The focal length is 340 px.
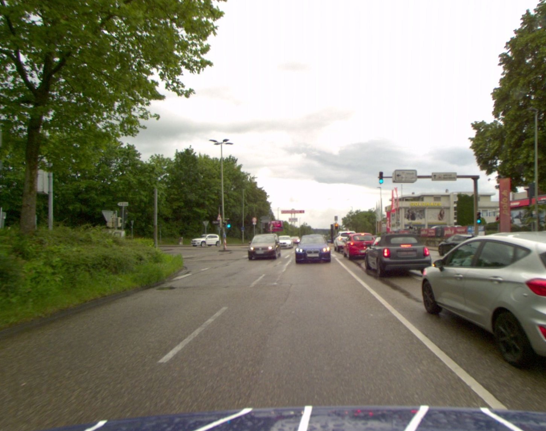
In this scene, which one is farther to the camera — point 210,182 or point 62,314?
point 210,182

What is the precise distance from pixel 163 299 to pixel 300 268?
25.5ft

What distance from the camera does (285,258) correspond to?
2254 centimetres

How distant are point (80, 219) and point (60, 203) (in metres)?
3.74

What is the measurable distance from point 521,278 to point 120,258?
1078cm

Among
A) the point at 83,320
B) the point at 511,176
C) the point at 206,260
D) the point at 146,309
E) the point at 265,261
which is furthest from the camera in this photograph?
the point at 511,176

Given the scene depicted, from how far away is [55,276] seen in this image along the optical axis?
8535 mm

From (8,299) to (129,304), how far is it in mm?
3060

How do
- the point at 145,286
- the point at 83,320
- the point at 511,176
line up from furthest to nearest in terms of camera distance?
1. the point at 511,176
2. the point at 145,286
3. the point at 83,320

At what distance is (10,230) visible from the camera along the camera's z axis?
11516mm

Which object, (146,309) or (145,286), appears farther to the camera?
(145,286)

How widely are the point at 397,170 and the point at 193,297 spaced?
725 inches

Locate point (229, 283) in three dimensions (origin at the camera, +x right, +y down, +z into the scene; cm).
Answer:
(-144, 237, 1198)

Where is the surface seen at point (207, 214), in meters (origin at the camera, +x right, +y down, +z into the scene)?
(-10.55, 0.08, 58.77)

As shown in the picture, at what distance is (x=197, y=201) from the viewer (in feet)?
196

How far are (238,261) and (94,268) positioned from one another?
1183cm

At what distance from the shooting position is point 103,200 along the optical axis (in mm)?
44355

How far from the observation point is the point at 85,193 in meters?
44.1

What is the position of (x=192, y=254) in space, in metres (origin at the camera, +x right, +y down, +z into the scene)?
(-6.41, 3.27, 28.84)

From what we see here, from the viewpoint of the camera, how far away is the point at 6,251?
7249 millimetres

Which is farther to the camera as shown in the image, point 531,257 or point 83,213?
point 83,213

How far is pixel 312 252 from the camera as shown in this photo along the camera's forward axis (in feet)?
55.8

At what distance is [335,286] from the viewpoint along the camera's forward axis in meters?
10.2
